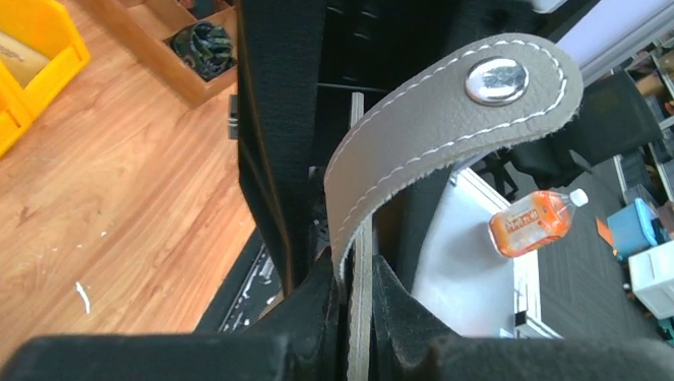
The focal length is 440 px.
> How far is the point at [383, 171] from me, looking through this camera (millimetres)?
The depth is 73 mm.
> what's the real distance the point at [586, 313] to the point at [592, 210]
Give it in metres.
Estimated: 1.325 m.
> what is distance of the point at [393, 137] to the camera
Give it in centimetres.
Its depth is about 7.3 cm.
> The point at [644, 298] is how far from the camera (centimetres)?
Somewhere near 330.1 cm.
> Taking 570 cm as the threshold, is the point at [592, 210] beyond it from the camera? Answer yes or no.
no
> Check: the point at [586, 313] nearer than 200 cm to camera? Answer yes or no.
no
